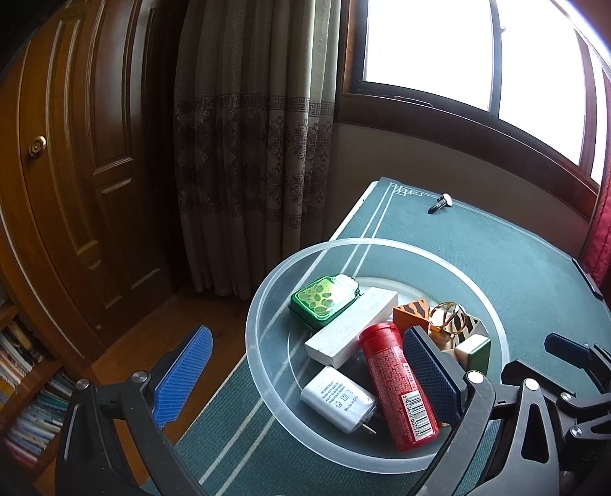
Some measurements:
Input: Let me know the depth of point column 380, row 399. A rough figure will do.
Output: 0.13 meters
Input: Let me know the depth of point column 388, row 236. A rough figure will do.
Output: 0.33 meters
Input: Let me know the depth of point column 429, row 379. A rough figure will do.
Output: 0.08 meters
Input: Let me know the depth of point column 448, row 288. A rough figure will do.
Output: 0.22 meters
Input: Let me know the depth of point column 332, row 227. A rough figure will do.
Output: 0.95 meters
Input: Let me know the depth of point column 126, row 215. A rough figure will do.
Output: 0.75 meters
